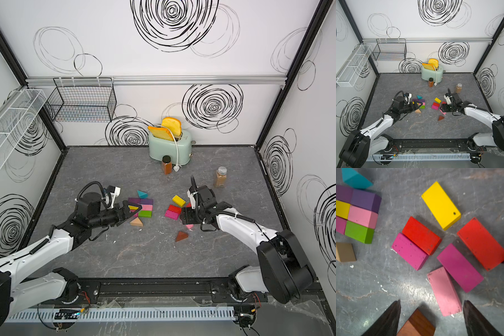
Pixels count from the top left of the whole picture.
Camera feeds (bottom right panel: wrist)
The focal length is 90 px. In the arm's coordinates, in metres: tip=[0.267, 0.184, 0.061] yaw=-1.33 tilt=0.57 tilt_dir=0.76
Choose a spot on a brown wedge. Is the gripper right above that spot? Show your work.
Brown wedge: pixel (416, 325)
Going straight down, the gripper lands at: (441, 290)
Offset right in the picture ≈ -0.033 m
Offset up in the picture ≈ -0.047 m
Picture right, in the arm's axes = (cos(yaw), sin(yaw)) = (cos(-1.33), sin(-1.33)) = (0.238, -0.971)
Picture up, in the arm's axes = (-sin(yaw), cos(yaw)) = (0.971, 0.238)
Move = offset right × picture right + offset up × picture up = -0.033 × (0.238, -0.971) + (-0.047) × (0.971, 0.238) = (-0.053, 0.021) m
Goal = tip + move = (0.267, 0.184) + (-0.053, 0.021) = (0.214, 0.205) m
Length of the move = √((-0.053)² + 0.021²) = 0.057 m
Lined up (within 0.02 m)? 0.057 ≥ 0.02, so no
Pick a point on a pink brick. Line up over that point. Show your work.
Pink brick: pixel (444, 291)
Going straight down, the gripper lands at: (441, 290)
Offset right in the picture ≈ 0.005 m
Offset up in the picture ≈ -0.001 m
Picture right, in the arm's axes = (cos(yaw), sin(yaw)) = (cos(-1.33), sin(-1.33)) = (0.238, -0.971)
Picture up, in the arm's axes = (-sin(yaw), cos(yaw)) = (0.971, 0.238)
Move = offset right × picture right + offset up × picture up = 0.005 × (0.238, -0.971) + (-0.001) × (0.971, 0.238) = (0.000, -0.005) m
Goal = tip + move = (0.267, 0.184) + (0.000, -0.005) = (0.267, 0.179) m
Length of the move = √(0.000² + (-0.005)²) = 0.005 m
Lined up already (within 0.02 m)? 0.005 < 0.02, so yes
